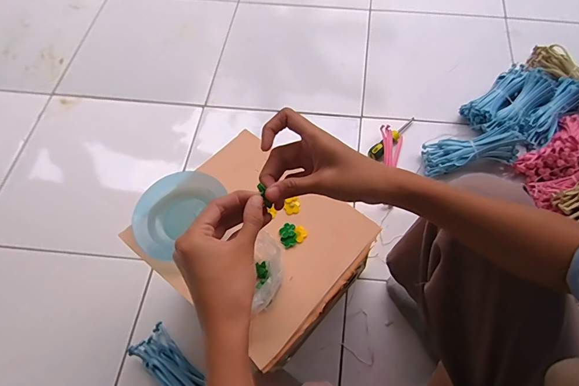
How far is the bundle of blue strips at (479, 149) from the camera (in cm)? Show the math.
Endpoints: (422, 160), (525, 141)
Physical span ≈ 23.7 cm
Apparent span = √((525 − 422)² + (160 − 141)²) = 105 px
Focal length ≈ 360 px
Distance = focal length × physical span ÷ apparent span = 360 × 23.7 ÷ 105 = 81.3 cm
